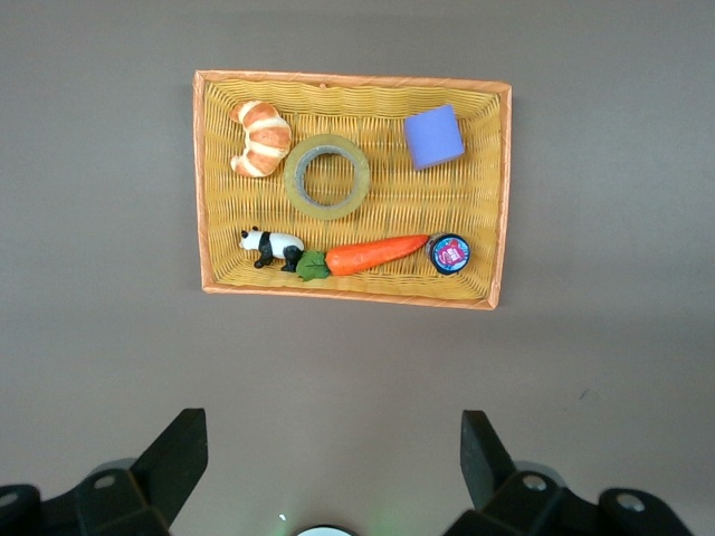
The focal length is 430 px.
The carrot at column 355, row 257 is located 17.3 in from the end effector's fingertips.
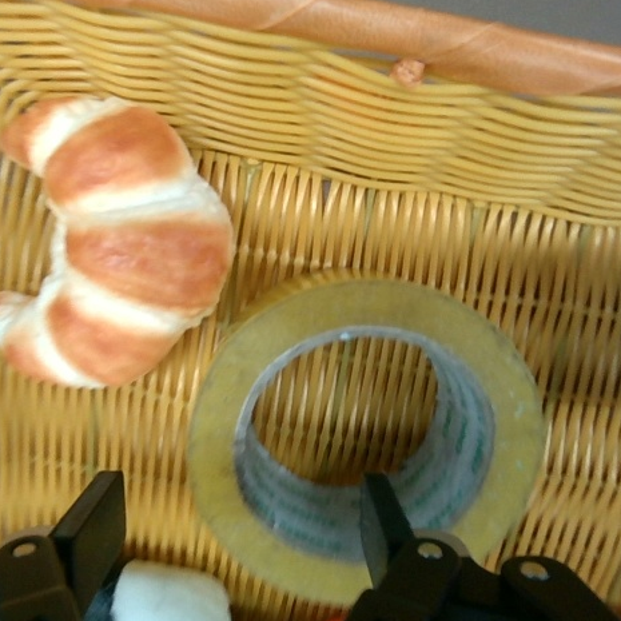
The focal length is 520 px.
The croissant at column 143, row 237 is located 3.6 in from the end effector's fingertips.
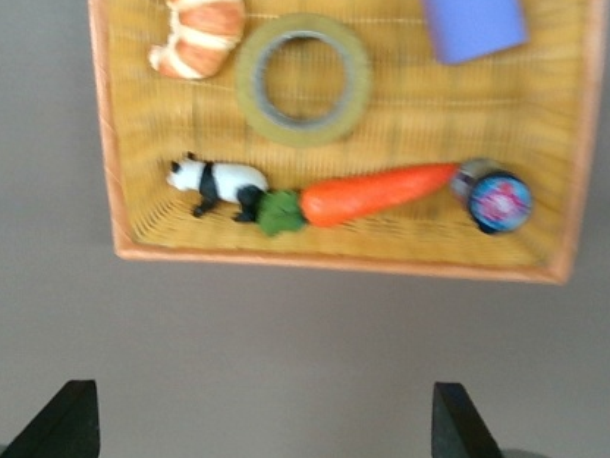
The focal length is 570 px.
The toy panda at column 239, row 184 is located 14.2 in from the end effector's fingertips.
